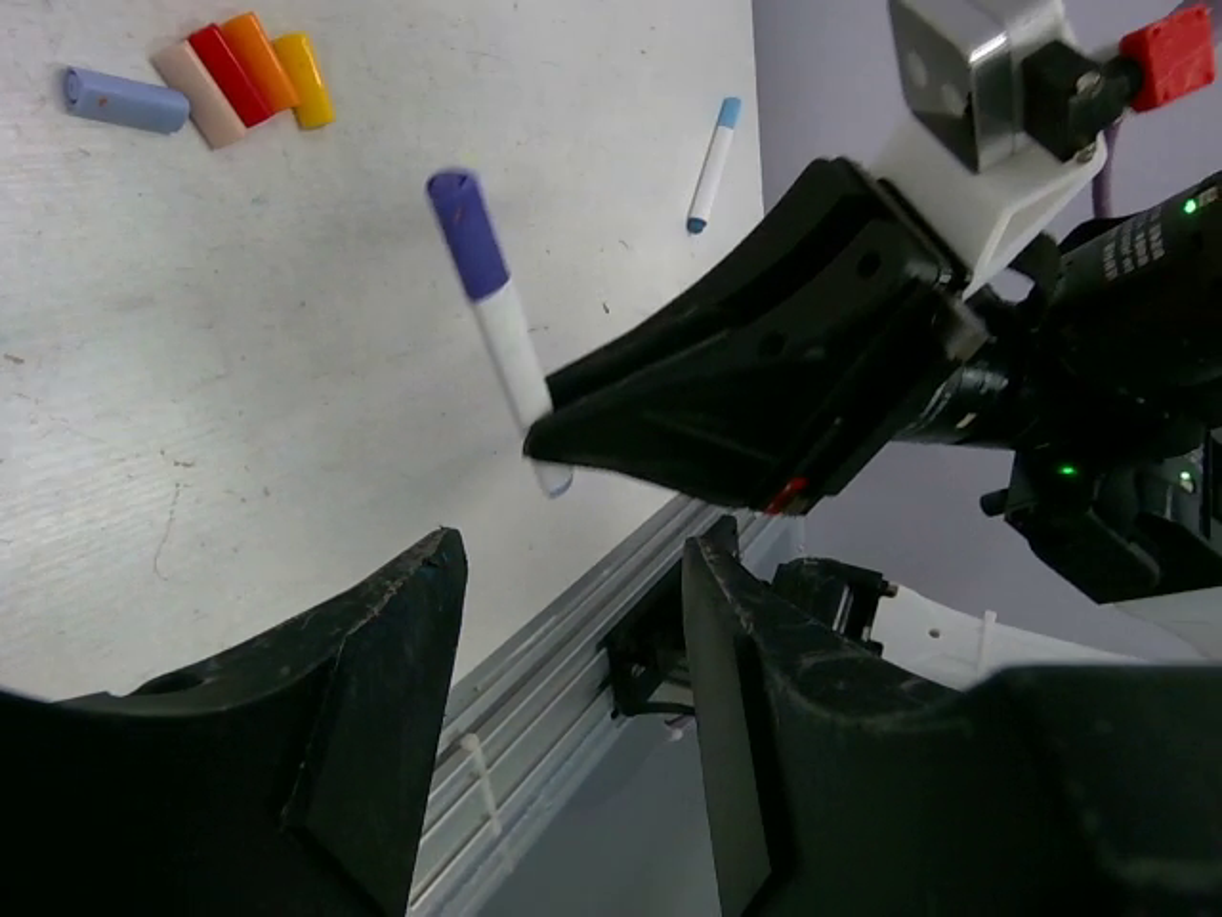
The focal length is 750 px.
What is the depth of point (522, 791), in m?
0.438
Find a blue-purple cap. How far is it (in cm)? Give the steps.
Location: (455, 195)
Endpoints: (447, 171), (489, 294)
Size in pixels = √((489 − 447)² + (294 − 171)²) = 130 px
True size ≈ 3.0 cm
Distance = focal length × true size ÷ size in pixels = 750 × 3.0 ÷ 130 = 17.3 cm
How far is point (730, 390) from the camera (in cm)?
21.9
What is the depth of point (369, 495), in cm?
32.1
